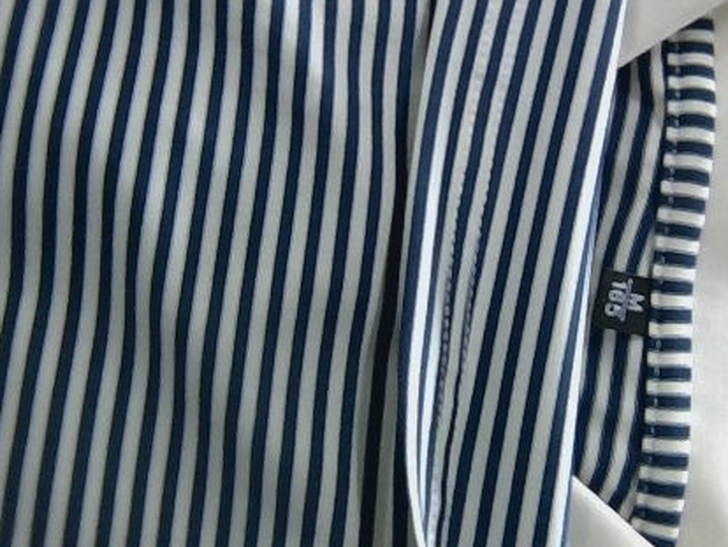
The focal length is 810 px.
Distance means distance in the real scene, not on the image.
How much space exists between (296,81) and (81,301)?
0.219 feet

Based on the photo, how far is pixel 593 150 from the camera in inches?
7.03

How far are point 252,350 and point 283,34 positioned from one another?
0.230ft

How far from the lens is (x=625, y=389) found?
189 mm

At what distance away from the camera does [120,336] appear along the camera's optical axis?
176 millimetres

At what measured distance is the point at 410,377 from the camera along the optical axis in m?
0.171

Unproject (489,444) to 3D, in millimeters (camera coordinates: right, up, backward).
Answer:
(27, -37, -174)

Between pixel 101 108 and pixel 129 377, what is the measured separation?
0.058 metres

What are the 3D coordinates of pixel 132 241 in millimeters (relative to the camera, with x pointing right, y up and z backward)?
(-49, 7, -174)

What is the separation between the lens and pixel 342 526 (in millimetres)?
175

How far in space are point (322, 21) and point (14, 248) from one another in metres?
0.083

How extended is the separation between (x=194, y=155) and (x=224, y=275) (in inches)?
1.07

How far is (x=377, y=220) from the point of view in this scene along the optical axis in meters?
0.181

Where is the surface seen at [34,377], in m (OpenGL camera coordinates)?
(-0.069, -0.022, -0.172)

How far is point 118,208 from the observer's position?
174mm

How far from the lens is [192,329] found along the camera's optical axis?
0.175 m

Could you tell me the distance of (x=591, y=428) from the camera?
0.189 m

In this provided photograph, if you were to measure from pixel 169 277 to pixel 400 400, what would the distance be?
0.055 m
